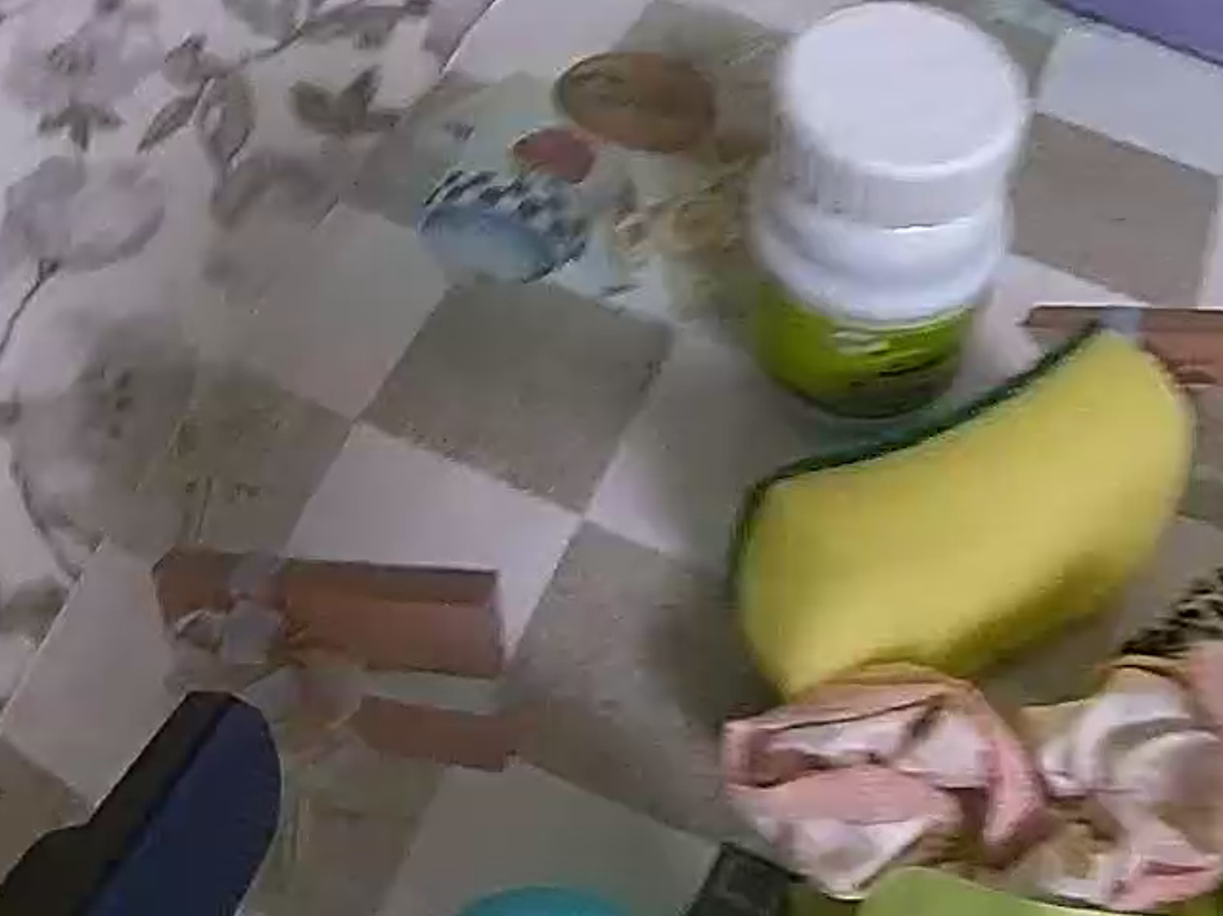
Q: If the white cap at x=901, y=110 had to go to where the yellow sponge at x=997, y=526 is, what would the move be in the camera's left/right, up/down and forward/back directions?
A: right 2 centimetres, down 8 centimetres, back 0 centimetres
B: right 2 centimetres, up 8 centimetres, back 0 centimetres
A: A
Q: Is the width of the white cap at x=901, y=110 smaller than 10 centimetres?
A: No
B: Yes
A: B
